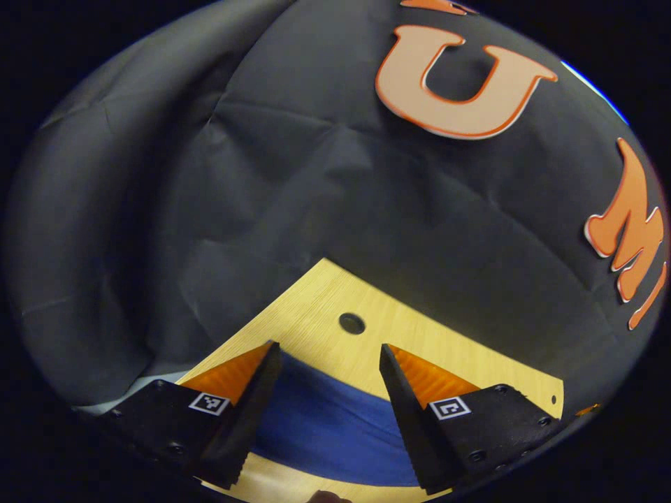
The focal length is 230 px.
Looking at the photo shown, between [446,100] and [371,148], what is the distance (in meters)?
0.16

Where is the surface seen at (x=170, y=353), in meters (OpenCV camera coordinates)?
(-0.672, 0.465, 0.631)

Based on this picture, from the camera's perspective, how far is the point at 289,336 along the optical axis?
1.124 feet

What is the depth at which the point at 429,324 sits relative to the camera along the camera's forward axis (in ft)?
1.58

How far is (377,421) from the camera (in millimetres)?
250

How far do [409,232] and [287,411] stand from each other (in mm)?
379

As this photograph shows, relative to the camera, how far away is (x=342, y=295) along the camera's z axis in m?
0.46

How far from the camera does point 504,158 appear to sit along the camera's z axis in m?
0.23

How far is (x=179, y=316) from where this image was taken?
60.2cm

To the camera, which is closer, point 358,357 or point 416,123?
point 416,123

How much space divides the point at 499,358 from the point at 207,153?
0.95m

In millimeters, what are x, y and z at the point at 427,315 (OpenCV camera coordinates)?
(220, 173, 484)

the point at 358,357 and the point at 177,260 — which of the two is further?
the point at 177,260

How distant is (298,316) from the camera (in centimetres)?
38.9

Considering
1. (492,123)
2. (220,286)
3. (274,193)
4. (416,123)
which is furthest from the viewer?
(220,286)

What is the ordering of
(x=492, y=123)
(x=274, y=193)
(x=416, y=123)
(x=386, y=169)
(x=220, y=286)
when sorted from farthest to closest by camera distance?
(x=220, y=286) → (x=274, y=193) → (x=386, y=169) → (x=416, y=123) → (x=492, y=123)

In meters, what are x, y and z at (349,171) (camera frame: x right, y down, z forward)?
(0.024, -0.159, 0.367)

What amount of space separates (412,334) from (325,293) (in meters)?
0.22

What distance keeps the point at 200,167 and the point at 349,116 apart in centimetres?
31.3

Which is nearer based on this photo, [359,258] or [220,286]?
[359,258]

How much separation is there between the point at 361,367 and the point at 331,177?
0.39 m

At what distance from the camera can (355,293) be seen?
1.571ft

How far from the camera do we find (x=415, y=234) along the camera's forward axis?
0.38 metres
